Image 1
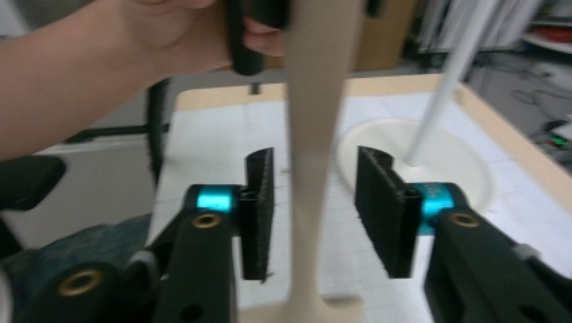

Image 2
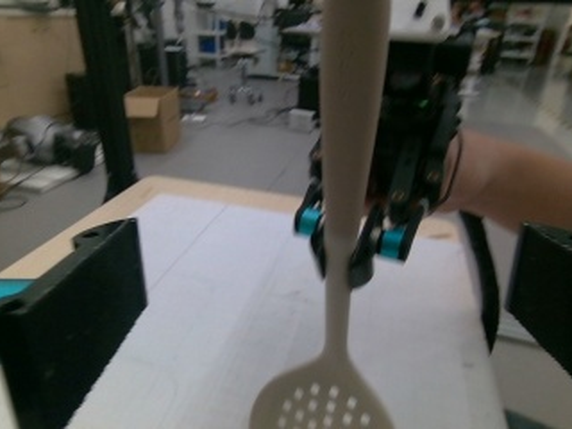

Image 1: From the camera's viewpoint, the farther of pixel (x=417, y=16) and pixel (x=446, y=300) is pixel (x=417, y=16).
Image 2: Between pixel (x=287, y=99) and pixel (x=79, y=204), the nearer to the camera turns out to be pixel (x=79, y=204).
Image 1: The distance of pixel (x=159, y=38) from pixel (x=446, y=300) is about 20 centimetres.
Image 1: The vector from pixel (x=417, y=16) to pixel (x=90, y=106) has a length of 235 centimetres.
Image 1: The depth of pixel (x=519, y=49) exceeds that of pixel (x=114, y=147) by 116 centimetres.
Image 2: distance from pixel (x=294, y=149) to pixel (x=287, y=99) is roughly 158 centimetres
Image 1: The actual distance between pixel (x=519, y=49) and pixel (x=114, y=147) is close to 319 centimetres.
